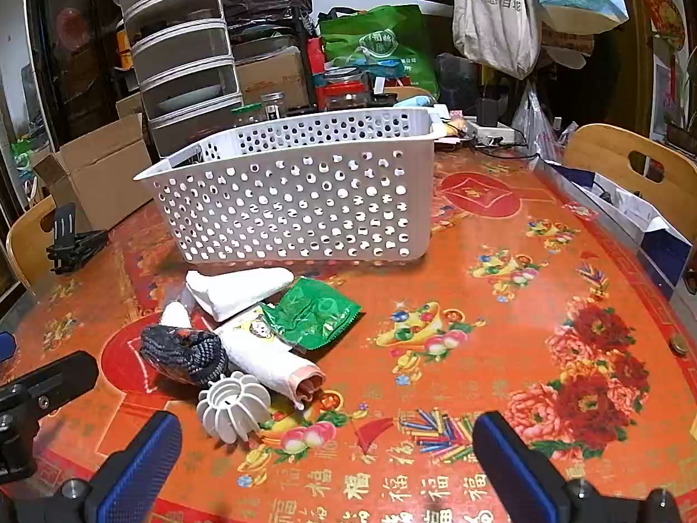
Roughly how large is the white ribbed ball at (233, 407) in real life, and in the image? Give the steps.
True size ≈ 3.7 cm
Endpoints: (216, 382), (252, 433)
Size in the image = √((252 - 216)² + (433 - 382)²) = 62 px
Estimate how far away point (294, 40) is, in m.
0.882
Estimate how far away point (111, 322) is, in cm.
32.7
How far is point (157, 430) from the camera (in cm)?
9.0
